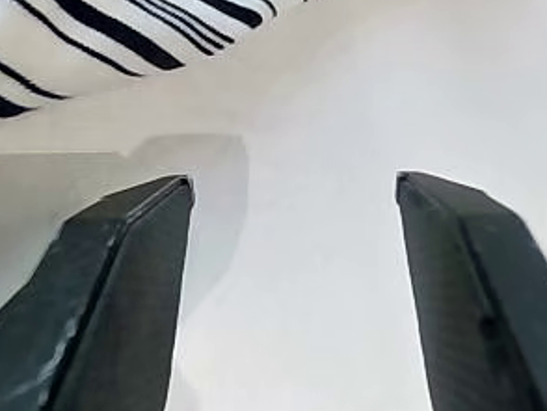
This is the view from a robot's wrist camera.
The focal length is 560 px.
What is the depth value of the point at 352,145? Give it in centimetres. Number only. 15
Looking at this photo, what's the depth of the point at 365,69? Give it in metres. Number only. 0.15
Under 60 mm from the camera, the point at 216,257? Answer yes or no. no
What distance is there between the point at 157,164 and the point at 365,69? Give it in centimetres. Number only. 7
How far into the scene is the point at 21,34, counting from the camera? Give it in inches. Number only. 4
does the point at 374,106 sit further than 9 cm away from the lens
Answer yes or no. yes
